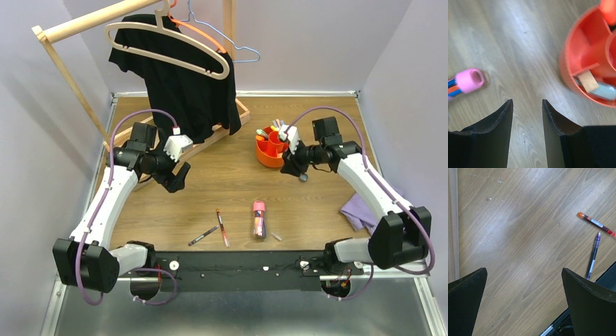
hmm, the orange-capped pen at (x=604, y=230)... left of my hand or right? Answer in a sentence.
The orange-capped pen at (x=604, y=230) lies to the gripper's right.
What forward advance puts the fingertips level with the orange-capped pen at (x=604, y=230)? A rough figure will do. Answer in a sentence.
The axial distance from the jaws to the orange-capped pen at (x=604, y=230) is 148mm.
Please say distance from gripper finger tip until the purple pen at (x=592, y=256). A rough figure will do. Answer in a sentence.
From the fingertips, the distance to the purple pen at (x=592, y=256) comes to 218mm.
